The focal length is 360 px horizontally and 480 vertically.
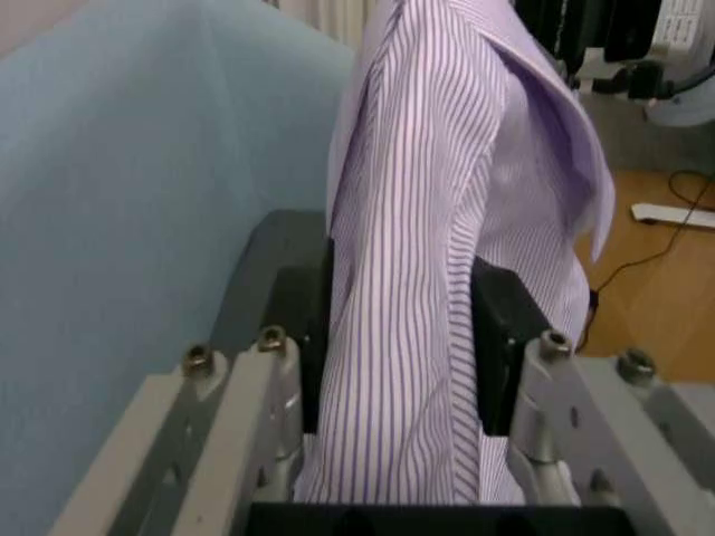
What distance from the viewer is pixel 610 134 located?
1.486 meters

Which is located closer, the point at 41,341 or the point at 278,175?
the point at 41,341

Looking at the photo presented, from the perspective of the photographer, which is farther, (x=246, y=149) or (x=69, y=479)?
(x=246, y=149)

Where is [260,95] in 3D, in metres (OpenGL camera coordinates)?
(-0.170, 0.238, -0.653)

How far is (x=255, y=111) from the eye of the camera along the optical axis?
26.40 inches

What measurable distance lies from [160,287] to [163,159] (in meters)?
0.143

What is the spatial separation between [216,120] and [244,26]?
130 millimetres

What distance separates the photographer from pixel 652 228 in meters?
1.218

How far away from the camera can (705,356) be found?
974 millimetres

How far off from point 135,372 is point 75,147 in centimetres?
23.3

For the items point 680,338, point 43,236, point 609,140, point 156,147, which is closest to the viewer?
point 43,236

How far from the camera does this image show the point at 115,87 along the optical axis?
45.8cm

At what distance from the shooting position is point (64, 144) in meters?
0.396

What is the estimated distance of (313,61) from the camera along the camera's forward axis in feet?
2.042

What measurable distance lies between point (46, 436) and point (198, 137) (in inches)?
14.90

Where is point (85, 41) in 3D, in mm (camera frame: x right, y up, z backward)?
(-340, 217, -452)

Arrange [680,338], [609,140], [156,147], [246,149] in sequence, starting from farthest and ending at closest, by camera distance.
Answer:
[609,140]
[680,338]
[246,149]
[156,147]

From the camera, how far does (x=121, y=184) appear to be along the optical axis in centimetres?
46.1

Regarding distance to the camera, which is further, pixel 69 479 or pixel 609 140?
pixel 609 140

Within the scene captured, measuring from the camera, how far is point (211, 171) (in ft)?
2.128

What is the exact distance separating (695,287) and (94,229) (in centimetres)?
150.6

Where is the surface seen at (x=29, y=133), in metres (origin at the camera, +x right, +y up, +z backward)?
(-0.338, 0.107, -0.372)

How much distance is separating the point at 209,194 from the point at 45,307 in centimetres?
30.6
